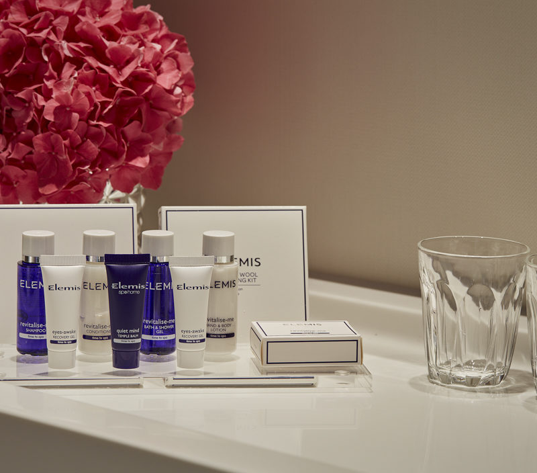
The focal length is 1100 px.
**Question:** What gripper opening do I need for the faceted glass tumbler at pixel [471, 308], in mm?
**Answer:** Measured across, the faceted glass tumbler at pixel [471, 308] comes to 70 mm.

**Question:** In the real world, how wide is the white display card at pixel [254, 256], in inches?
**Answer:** The real-world width of the white display card at pixel [254, 256] is close to 4 in.

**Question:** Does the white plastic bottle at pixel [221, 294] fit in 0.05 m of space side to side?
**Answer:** Yes

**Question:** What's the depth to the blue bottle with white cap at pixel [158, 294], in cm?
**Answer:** In camera coordinates, the blue bottle with white cap at pixel [158, 294] has a depth of 80 cm.

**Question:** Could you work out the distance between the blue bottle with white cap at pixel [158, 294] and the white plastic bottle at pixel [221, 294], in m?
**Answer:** The blue bottle with white cap at pixel [158, 294] and the white plastic bottle at pixel [221, 294] are 0.05 m apart.

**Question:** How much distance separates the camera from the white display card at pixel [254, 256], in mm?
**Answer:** Seen from the camera, the white display card at pixel [254, 256] lies at a depth of 867 mm.

